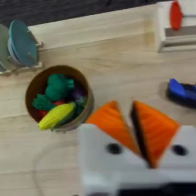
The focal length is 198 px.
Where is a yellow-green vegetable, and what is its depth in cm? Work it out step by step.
Position in the image: (56, 115)
Edges: (39, 127), (74, 103)
Size in pixels = √((74 − 39)² + (127 − 103)²) = 42 px
Physical size ≈ 8.7 cm
Distance = focal length × physical size ÷ size in pixels = 198 × 8.7 ÷ 42 = 41.0 cm
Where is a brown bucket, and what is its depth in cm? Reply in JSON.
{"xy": [60, 102], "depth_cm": 43.4}
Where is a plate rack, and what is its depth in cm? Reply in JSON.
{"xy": [9, 46], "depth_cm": 47.3}
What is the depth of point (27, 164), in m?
0.474
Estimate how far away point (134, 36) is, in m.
0.525
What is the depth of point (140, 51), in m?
0.510
